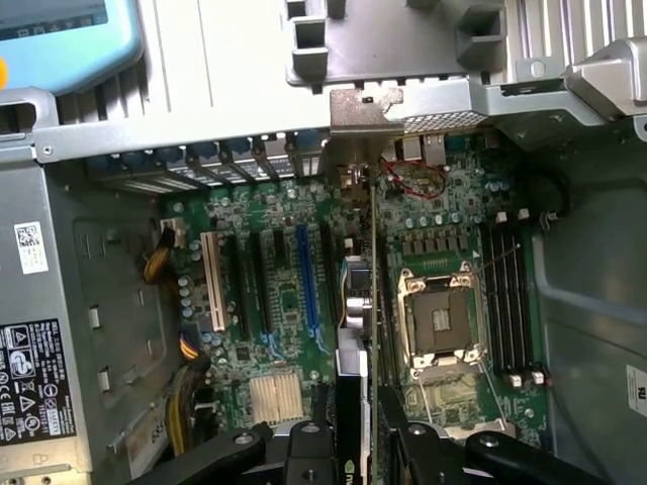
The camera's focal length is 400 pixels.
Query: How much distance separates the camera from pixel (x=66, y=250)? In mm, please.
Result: It's about 213mm away.
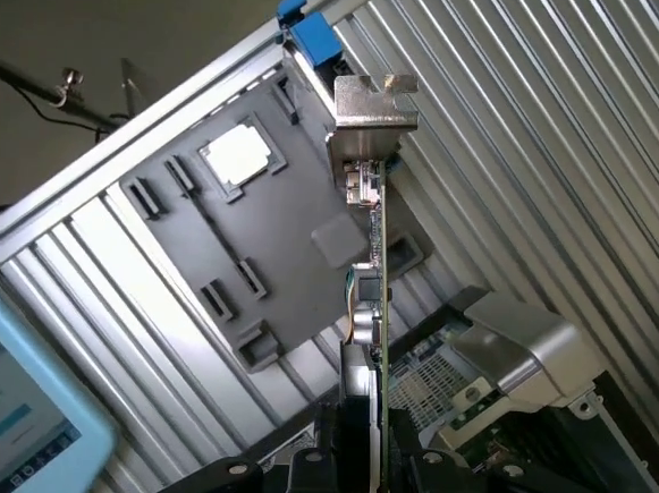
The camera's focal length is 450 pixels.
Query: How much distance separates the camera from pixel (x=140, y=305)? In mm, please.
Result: It's about 410mm away.
